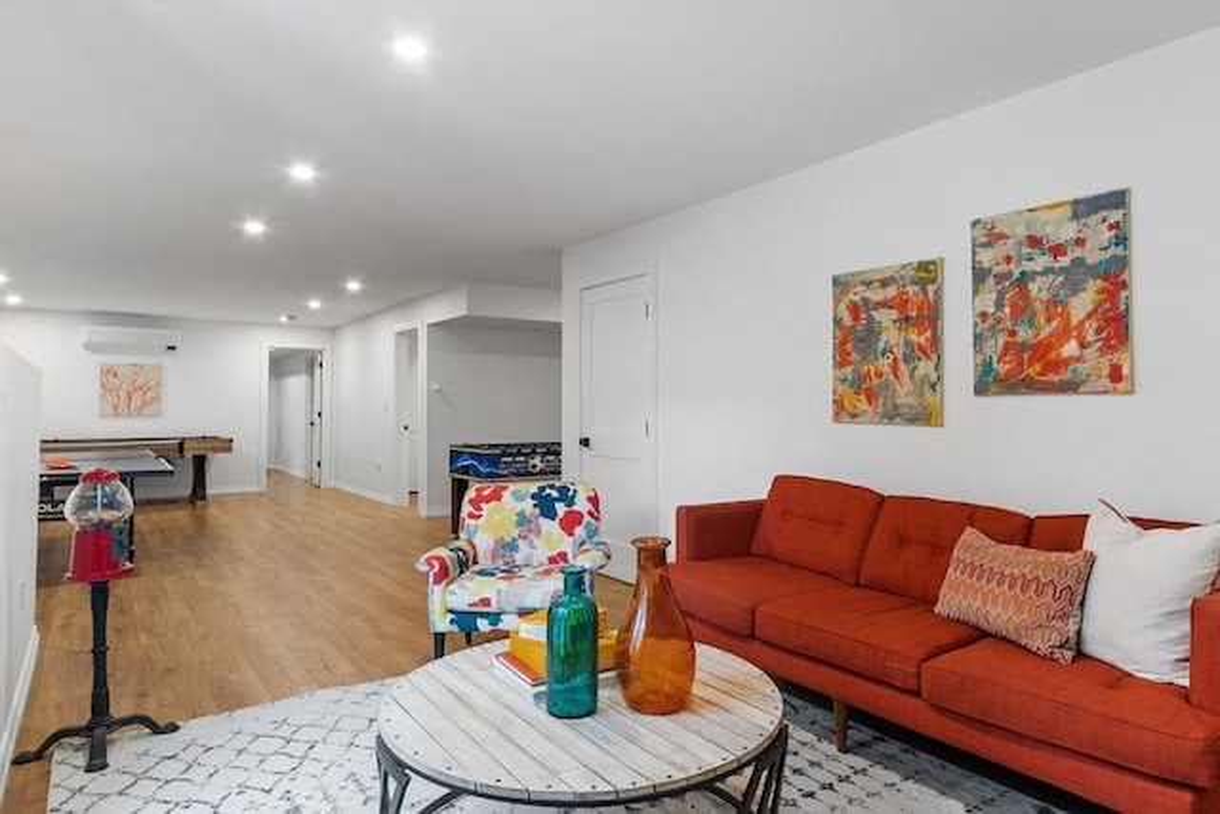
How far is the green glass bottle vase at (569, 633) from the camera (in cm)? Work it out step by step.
Endpoints: (573, 565), (573, 719)
Real size ≈ 35.6 cm
Size in pixels = 719 - 565 = 154 px
Focal length ≈ 700 px
Distance = focal length × real size / size in pixels = 700 × 35.6 / 154 = 161.8 cm
